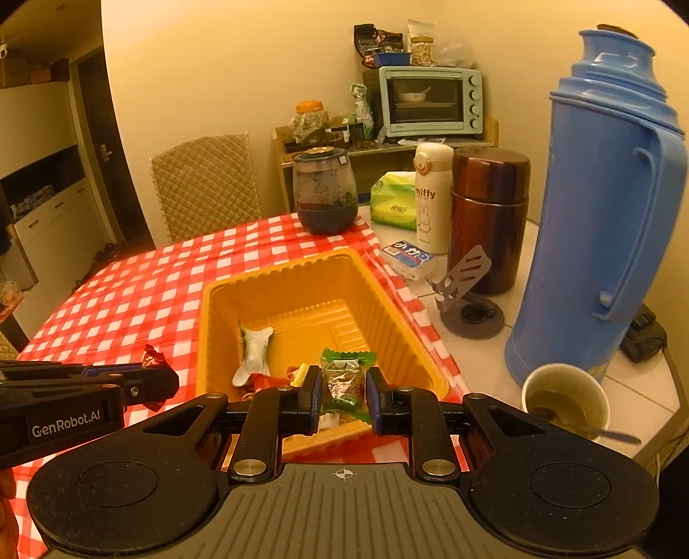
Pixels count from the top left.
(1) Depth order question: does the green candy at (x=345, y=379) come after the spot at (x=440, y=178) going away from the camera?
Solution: no
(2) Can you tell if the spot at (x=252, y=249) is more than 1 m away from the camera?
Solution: no
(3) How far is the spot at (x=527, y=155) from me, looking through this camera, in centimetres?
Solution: That's 96.8 cm.
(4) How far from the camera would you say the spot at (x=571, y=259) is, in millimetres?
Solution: The camera is 212 mm from the spot at (x=571, y=259).
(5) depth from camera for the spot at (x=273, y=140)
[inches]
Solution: Roughly 49.3 in from the viewpoint.
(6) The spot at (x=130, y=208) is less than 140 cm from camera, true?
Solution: no
